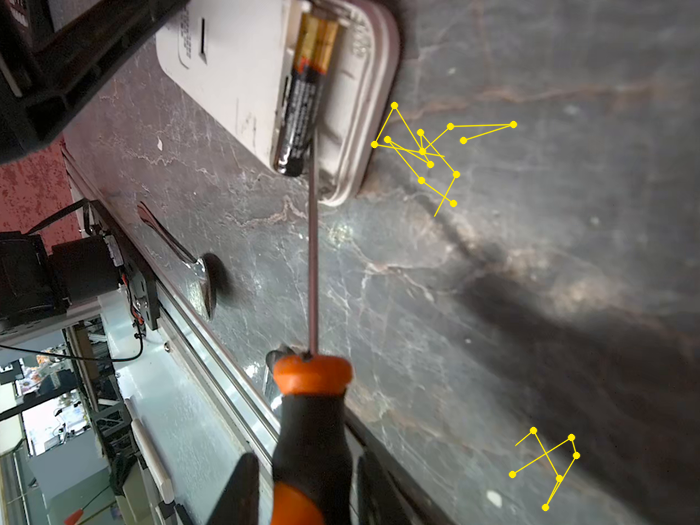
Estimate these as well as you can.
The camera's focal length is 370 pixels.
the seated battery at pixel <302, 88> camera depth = 0.106 m
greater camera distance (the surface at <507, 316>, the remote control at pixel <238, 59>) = the remote control at pixel <238, 59>
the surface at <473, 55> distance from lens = 0.088 m
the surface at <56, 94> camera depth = 0.106 m
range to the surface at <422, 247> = 0.112 m
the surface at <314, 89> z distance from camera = 0.106 m
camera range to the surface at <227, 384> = 0.268 m
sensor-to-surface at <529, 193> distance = 0.088 m
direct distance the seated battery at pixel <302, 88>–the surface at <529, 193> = 0.065 m
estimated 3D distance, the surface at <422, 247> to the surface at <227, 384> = 0.213 m
